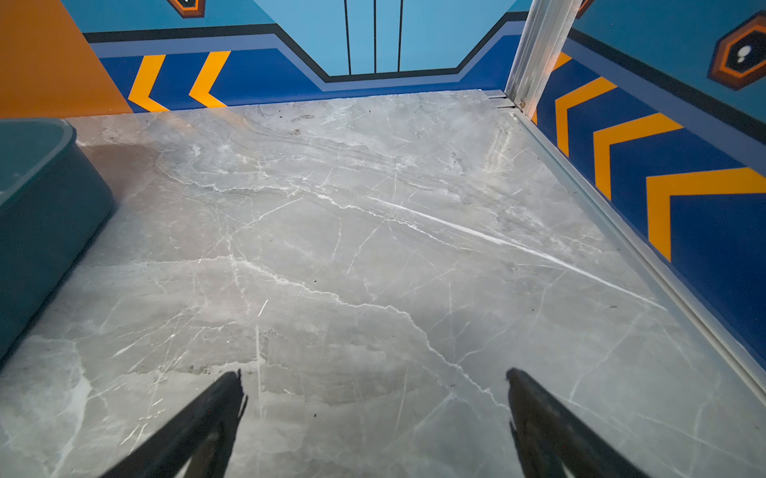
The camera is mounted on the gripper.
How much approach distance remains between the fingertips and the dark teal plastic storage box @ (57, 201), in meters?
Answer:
0.114
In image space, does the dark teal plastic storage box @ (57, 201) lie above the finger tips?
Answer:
yes
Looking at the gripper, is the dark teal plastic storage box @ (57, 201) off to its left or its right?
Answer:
left
